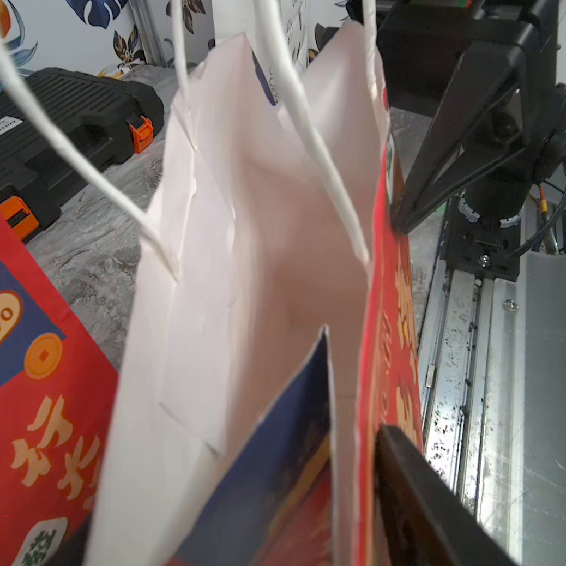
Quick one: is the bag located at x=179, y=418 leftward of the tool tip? Yes.
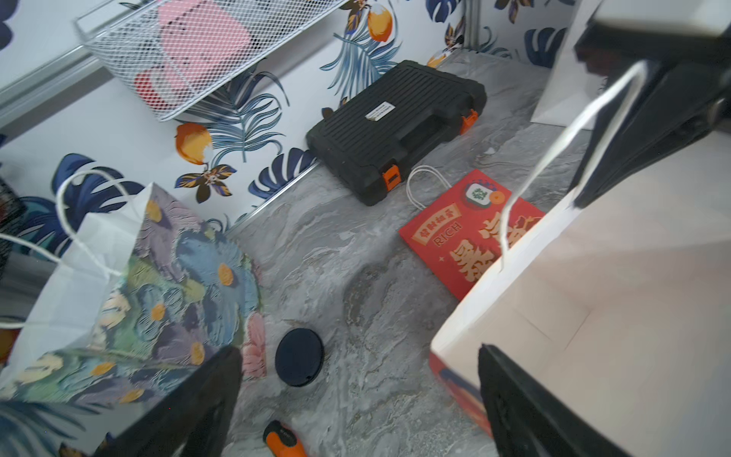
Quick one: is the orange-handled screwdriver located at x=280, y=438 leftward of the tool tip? Yes.
